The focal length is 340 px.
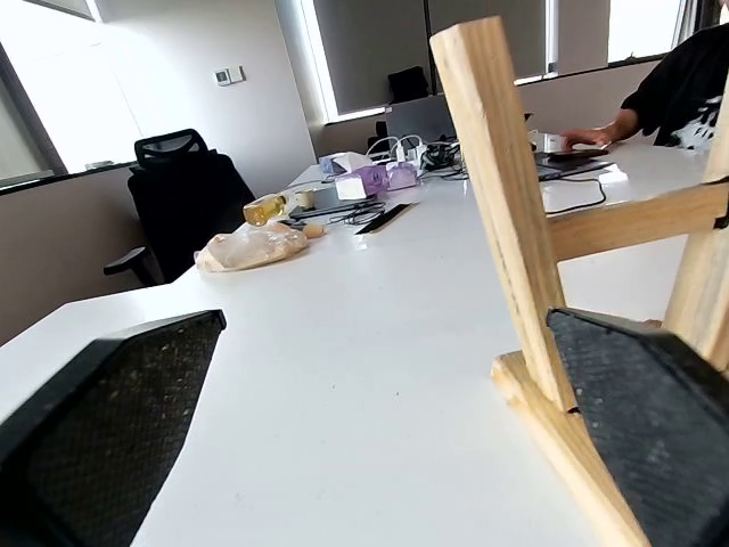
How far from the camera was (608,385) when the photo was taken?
0.070 m

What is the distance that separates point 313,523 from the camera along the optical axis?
21.4 cm

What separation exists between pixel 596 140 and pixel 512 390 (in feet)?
3.325

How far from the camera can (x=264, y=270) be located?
2.117 feet

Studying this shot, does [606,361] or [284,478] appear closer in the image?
[606,361]

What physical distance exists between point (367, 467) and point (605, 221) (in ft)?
0.693

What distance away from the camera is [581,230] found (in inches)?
7.02

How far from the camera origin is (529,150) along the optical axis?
0.533ft

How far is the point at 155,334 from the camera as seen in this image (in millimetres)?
70

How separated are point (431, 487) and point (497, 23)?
249mm

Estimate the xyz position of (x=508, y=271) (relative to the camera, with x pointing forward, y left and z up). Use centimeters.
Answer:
(19.2, -7.5, 1.3)

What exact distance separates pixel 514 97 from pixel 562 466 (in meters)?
0.195

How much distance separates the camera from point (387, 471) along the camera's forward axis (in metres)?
0.236

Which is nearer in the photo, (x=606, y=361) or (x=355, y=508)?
(x=606, y=361)

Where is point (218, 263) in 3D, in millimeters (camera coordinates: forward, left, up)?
(653, 295, 60)

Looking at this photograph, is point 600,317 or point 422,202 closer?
point 600,317

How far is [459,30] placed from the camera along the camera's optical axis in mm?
144
